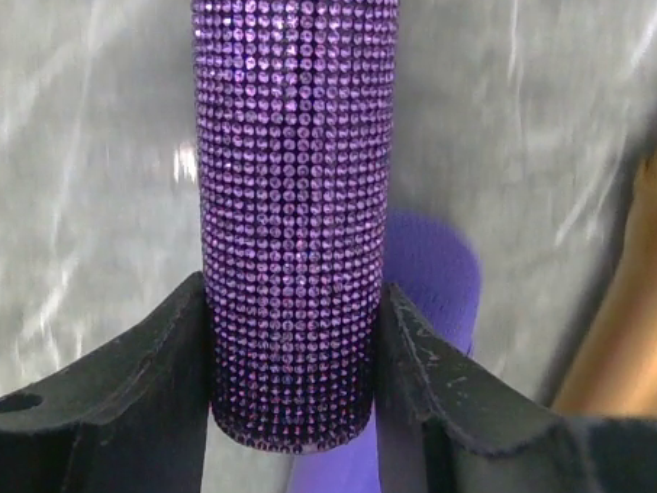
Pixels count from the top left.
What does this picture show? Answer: A gripper's dark fingers hold a sparkly purple item covered in rows of small studs above a shiny grey surface, with a plain purple object beneath it and a tan object at the right edge.
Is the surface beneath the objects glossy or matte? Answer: Glossy
Depth reading at the surface at (386, 25), in mm? Answer: approx. 105 millimetres
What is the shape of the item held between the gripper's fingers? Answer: Long with a rounded end
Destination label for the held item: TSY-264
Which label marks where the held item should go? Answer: The held item should go to TSY-264.
